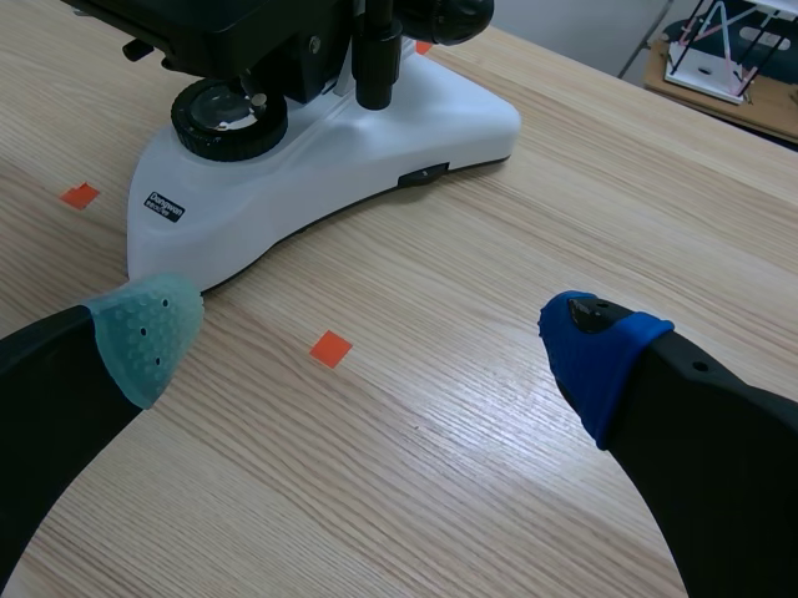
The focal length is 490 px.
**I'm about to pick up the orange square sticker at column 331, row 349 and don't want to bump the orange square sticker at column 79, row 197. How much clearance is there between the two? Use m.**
0.196

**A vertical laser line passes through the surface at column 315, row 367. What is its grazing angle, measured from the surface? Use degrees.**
90

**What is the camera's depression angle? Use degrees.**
60

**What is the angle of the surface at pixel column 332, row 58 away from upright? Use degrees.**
8

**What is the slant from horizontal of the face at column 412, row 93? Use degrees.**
7

